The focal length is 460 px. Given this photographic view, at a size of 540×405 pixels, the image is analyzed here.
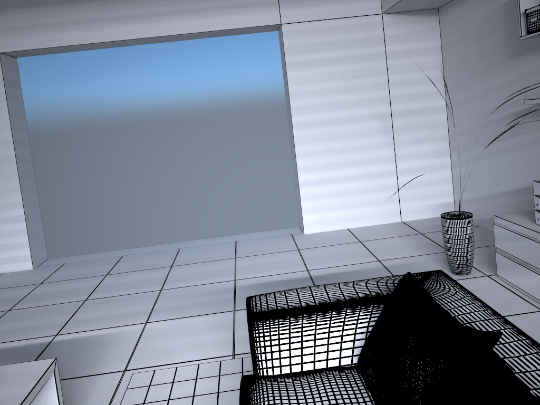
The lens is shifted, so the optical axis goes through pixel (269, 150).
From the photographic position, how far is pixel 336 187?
4.96m

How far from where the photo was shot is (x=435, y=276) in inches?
78.5

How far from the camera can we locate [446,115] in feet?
16.3

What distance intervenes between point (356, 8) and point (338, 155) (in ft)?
5.09

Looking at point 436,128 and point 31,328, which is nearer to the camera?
point 31,328

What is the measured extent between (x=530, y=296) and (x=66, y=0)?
4.70 metres

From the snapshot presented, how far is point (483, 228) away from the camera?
447 centimetres

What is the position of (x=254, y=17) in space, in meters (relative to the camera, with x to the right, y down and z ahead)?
(-0.15, -1.37, 4.77)

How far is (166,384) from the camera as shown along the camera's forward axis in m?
2.38

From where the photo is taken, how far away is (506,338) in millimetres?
1435

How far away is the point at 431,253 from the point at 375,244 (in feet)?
1.86

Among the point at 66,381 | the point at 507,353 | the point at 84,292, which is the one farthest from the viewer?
the point at 84,292

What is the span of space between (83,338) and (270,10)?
3.41 metres

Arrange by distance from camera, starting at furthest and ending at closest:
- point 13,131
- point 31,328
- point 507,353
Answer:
1. point 13,131
2. point 31,328
3. point 507,353

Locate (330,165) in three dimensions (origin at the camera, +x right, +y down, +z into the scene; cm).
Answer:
(65, 15, 494)

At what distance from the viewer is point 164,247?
5.12 meters

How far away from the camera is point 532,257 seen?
2776 mm

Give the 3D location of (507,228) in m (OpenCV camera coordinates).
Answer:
(1.55, 0.51, 3.04)

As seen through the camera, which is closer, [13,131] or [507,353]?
[507,353]

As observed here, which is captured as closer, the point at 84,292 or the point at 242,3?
the point at 84,292

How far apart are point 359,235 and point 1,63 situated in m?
3.99

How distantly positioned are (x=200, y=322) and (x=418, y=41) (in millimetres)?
3568

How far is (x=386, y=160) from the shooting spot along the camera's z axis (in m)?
4.97
